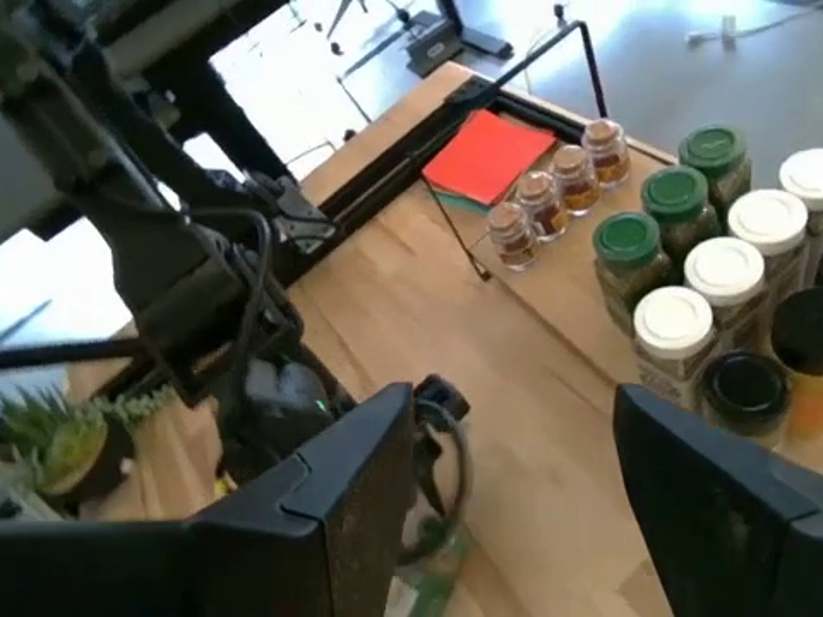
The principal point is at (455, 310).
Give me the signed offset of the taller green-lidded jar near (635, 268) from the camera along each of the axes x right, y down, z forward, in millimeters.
(116, -29, 377)

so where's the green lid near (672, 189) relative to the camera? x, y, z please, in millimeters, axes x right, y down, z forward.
(145, -84, 385)

